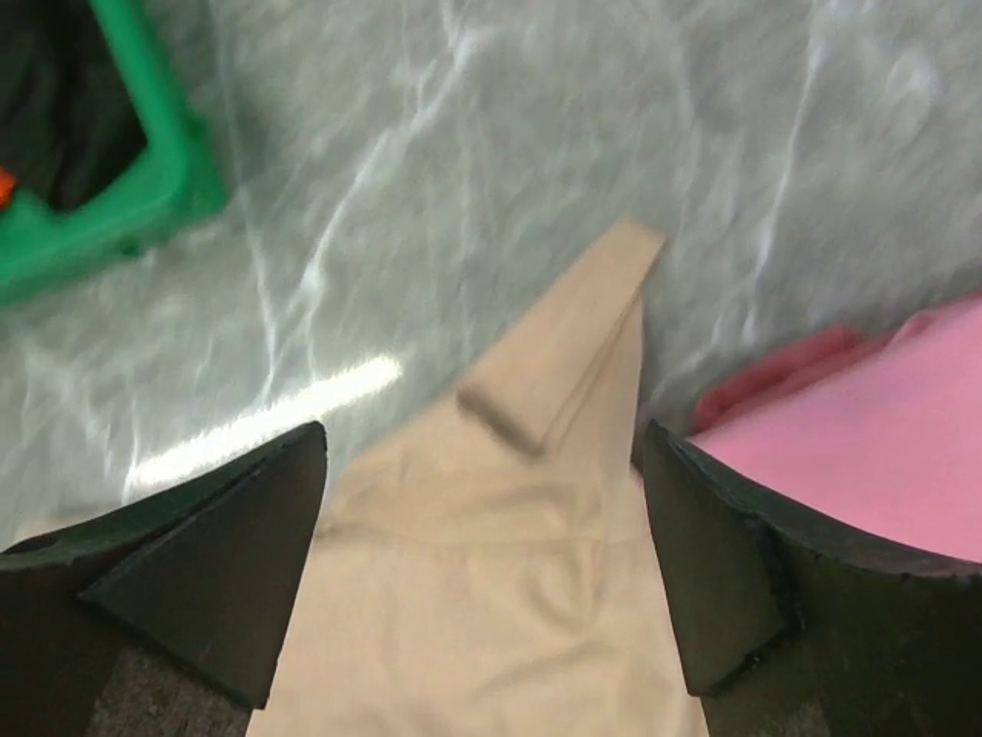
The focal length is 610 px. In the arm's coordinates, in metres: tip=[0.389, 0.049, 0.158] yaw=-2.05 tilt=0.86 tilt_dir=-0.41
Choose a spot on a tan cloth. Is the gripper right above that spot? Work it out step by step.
Tan cloth: at (482, 599)
Spot straight below the gripper: (521, 396)
Offset right in the picture ≈ -0.020 m
Offset up in the picture ≈ -0.103 m
Picture right, in the arm's axes = (cos(yaw), sin(yaw)) = (cos(-2.05), sin(-2.05)) = (-0.461, -0.887)
Picture up, in the arm's axes = (-sin(yaw), cos(yaw)) = (0.887, -0.461)
Move = offset right * picture right + offset up * picture up = -0.020 * (-0.461, -0.887) + (-0.103) * (0.887, -0.461) = (-0.082, 0.065) m
Goal = tip + move = (0.389, 0.049) + (-0.082, 0.065) = (0.307, 0.114) m
Length of the move = sqrt((-0.082)^2 + 0.065^2) = 0.105 m
Lined up (within 0.02 m)? 0.105 >= 0.02, so no
